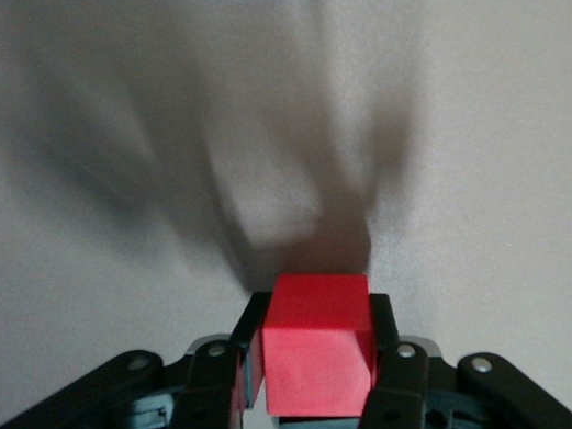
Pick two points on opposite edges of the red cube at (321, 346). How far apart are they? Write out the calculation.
Actual span ~ 3.4 cm
Edges: (261, 346), (373, 346)
Span in pixels = 373 - 261 = 112 px
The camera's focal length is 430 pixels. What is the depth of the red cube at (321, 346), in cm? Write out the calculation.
Distance from the camera = focal length * actual span / span in pixels = 430 * 3.4 / 112 = 13.1 cm
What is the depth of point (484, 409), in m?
0.100
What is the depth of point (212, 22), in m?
0.129
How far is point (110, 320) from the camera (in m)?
0.168
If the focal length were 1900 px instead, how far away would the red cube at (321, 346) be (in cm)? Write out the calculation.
Distance from the camera = focal length * actual span / span in pixels = 1900 * 3.4 / 112 = 57.7 cm
